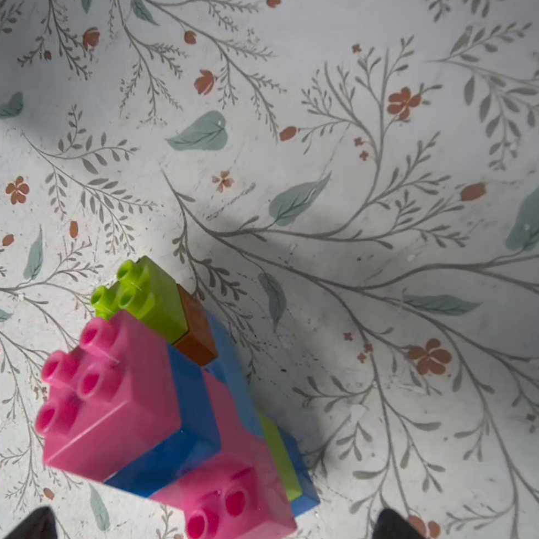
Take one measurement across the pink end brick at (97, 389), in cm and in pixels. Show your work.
Physical span ≈ 3.4 cm
Edge pixels: (71, 351), (141, 454)
Apparent span = √((141 - 71)² + (454 - 351)²) = 125 px
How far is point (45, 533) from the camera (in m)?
0.092
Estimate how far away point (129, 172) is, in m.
0.206
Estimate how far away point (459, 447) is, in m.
0.161
